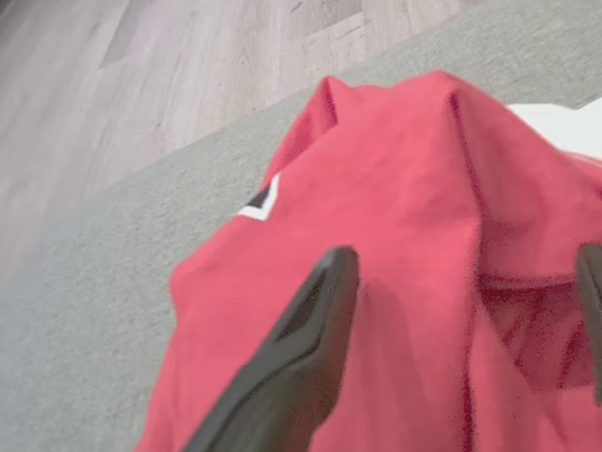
Estimate the camera's range to the point at (224, 21). Answer in feet. A rough figure will do.
Answer: Roughly 4 ft.
What is the true 3D distance from the point at (224, 21) to the point at (577, 72), in feet? A rough figure will do.
Answer: Roughly 4 ft.
The point at (160, 45) — depth, in feet? A rough figure will do.
Answer: Roughly 5 ft.
